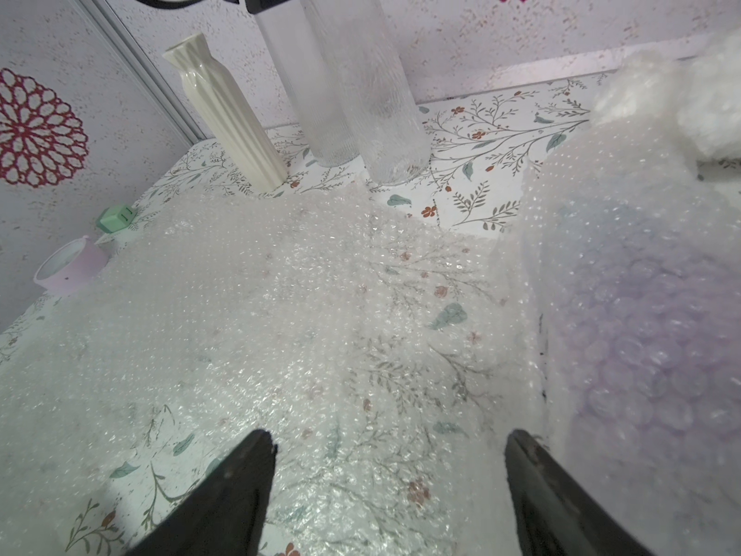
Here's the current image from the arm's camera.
<question>How far off is the bubble wrap sheet seen at (307, 317) from the hand's fingertips? [centimeters] Leave out the unit.</question>
<answer>22.0</answer>
<question>How far off is the vase seen at (215, 95) from the hand's fingertips? [centimeters] Leave out the unit.</question>
<answer>43.3</answer>
